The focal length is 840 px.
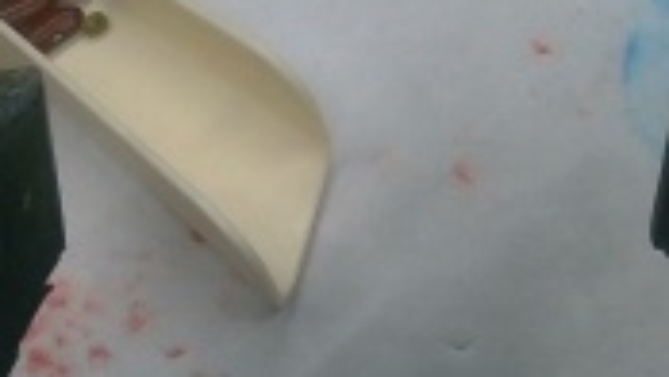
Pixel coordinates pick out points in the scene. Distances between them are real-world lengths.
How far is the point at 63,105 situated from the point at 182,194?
3.6cm

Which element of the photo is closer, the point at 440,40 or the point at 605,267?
the point at 605,267

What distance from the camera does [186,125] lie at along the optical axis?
0.155 m

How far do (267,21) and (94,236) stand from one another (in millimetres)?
54

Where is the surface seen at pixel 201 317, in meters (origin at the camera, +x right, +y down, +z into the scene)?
(-0.022, 0.021, 0.136)

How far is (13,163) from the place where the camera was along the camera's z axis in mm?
92

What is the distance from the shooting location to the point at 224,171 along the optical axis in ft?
0.488

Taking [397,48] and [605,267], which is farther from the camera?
[397,48]

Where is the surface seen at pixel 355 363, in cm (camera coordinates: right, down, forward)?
(0.3, 2.7, 12.8)

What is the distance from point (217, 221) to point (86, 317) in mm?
28

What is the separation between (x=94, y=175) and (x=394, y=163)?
0.181 ft

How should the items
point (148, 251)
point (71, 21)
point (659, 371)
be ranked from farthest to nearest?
point (71, 21) → point (148, 251) → point (659, 371)

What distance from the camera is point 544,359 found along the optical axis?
0.408 ft

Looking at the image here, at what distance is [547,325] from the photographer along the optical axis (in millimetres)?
127

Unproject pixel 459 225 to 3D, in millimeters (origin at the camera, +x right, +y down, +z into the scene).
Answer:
(20, 6, 137)

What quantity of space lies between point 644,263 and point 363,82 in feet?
0.189

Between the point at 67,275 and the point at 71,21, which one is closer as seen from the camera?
the point at 67,275

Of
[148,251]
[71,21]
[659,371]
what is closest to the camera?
[659,371]

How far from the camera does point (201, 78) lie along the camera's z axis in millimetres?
159

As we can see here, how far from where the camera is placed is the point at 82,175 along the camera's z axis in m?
0.153

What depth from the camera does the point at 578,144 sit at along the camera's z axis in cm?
14.0

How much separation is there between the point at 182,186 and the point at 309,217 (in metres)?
0.022

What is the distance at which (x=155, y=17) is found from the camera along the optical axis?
0.540 feet
